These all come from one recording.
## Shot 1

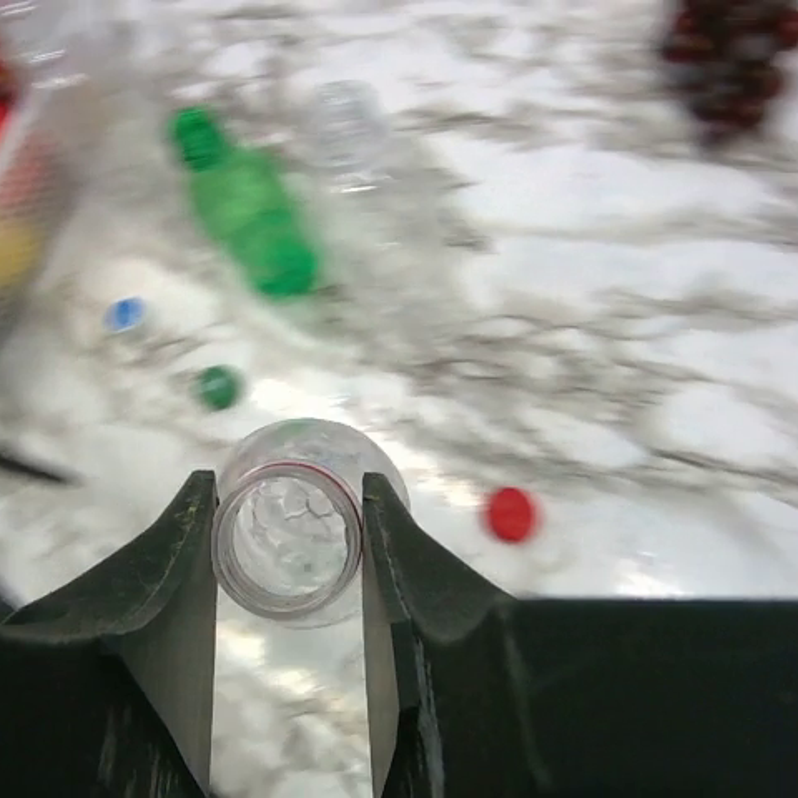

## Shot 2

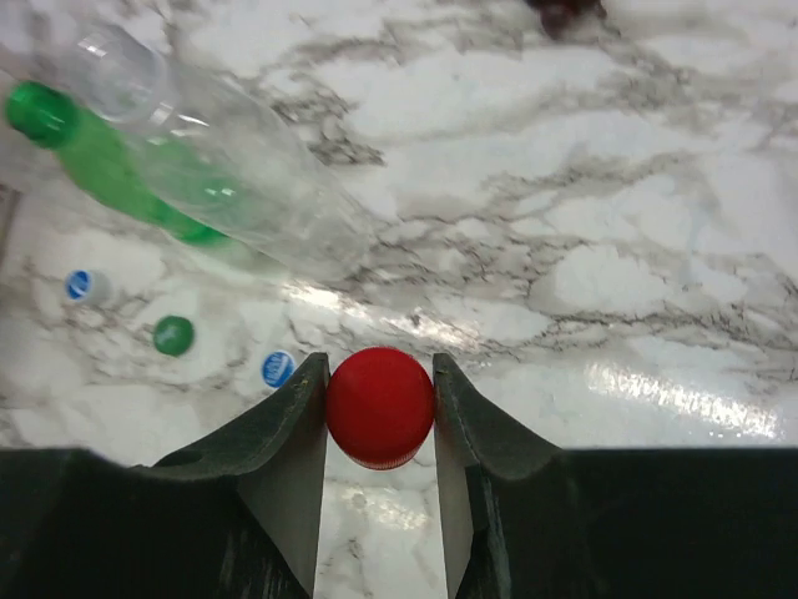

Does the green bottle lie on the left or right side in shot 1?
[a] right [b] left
b

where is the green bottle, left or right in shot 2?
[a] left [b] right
a

